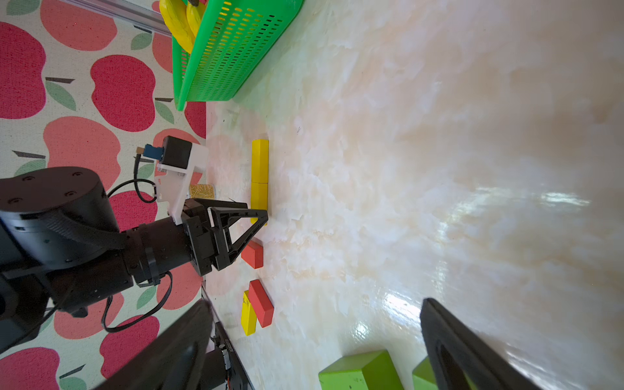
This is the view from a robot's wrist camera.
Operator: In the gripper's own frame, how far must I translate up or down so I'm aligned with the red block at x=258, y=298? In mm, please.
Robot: 195 down
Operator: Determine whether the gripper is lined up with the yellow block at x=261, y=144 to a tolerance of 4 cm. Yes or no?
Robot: no
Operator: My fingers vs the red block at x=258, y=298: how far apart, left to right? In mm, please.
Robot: 81 to the left
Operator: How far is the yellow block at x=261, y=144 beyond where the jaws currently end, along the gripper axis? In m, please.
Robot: 0.251
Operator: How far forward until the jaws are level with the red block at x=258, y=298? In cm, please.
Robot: 16.3
